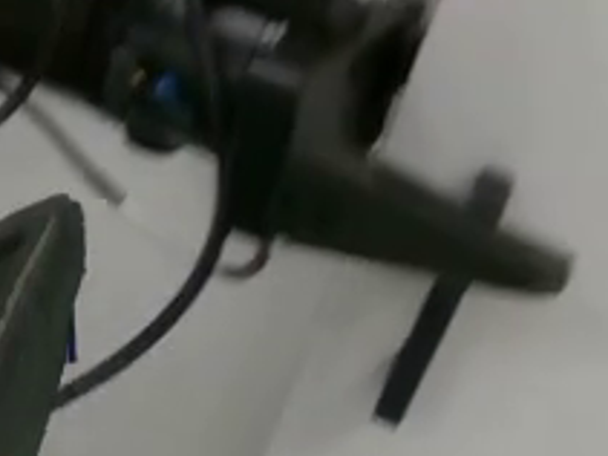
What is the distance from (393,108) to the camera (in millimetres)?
317

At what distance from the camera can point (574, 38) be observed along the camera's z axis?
0.289m

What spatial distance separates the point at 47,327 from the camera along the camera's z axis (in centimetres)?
11.2

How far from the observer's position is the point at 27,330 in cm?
10.5

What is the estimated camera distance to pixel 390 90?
0.313 meters

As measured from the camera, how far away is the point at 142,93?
0.890 ft

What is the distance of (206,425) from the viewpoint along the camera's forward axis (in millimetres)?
587

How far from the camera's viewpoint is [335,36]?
0.273 metres
